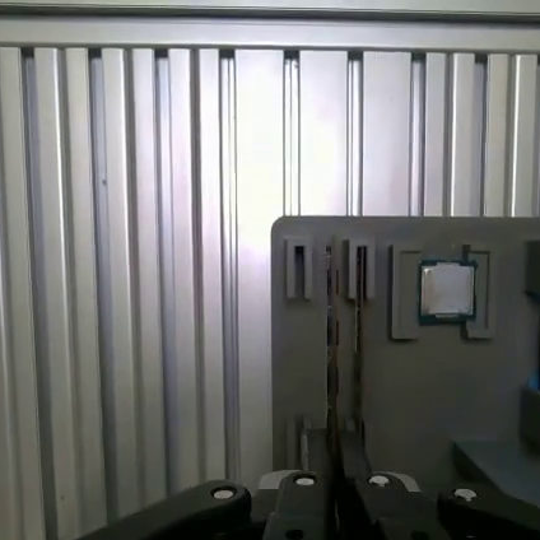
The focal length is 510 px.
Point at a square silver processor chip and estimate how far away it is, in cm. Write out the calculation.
Position in the image: (447, 280)
Edges: (447, 262), (447, 317)
Span in the image = 317 - 262 = 55 px
Actual span ~ 3.3 cm
Distance from the camera = focal length * actual span / span in the image = 510 * 3.3 / 55 = 30.6 cm
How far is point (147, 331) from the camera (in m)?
0.313
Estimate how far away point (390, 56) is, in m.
0.303
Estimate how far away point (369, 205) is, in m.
0.310
